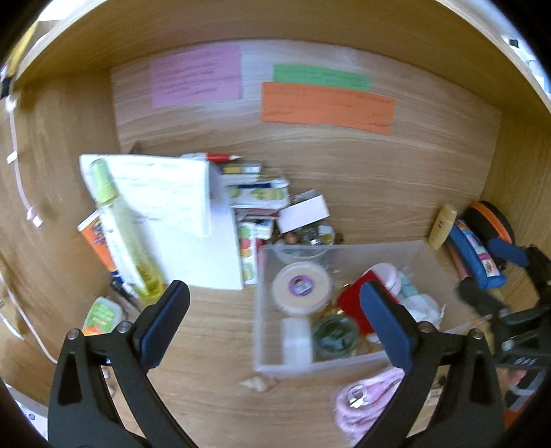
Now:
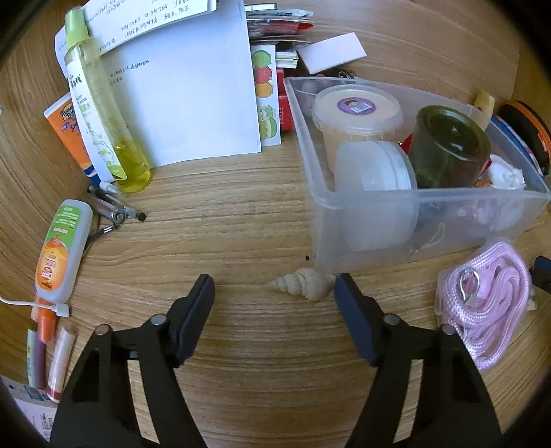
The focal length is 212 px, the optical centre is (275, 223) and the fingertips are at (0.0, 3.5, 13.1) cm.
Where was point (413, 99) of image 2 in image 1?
[357, 258]
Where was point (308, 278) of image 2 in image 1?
[258, 382]
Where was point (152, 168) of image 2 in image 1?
[163, 283]
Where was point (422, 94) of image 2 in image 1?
[367, 251]
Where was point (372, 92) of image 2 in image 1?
[316, 269]
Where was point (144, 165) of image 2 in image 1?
[158, 282]
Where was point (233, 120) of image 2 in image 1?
[223, 271]
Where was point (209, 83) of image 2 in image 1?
[206, 248]
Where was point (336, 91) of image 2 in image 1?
[292, 267]
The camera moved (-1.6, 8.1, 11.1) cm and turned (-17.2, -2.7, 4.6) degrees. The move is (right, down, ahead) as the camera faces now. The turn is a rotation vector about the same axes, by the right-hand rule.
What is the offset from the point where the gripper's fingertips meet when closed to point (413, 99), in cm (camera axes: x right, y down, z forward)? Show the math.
In image 1: (357, 258)
Lens distortion: too large to triangulate
Depth: about 16.4 cm
Right of the camera: about 14.9 cm
Down from the camera: about -13.4 cm
From the fingertips = (right, down, depth) - fingertips = (14.9, -13.4, 16.4) - (0.0, 3.5, 13.1) = (14.9, -16.9, 3.3) cm
Between the fingers? no
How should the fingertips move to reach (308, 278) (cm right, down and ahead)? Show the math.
In image 1: (258, 382)
Lens distortion: significant, but it mostly cancels in the depth
Corrected for the turn = (258, 382) rotated by (17.2, 2.7, -4.6) degrees = (278, 299)
Disparity in x = 278 - 308 = -30 px
Pixels from centre = 278 - 275 = 3 px
Depth = (focal length * move right - pixels from centre * move ahead) / disparity = (212 * (-1.6) - 3 * 11.1) / (-30) = (-339.2 - 33.3) / (-30) = -372.5 / (-30) = 12.4 cm
Right of the camera: about 2.0 cm
Down from the camera: about 3.4 cm
From the fingertips = (right, down, depth) - fingertips = (2.0, 3.4, 12.4) - (0.0, 3.5, 13.1) = (2.0, -0.1, -0.7) cm
Between the fingers? maybe
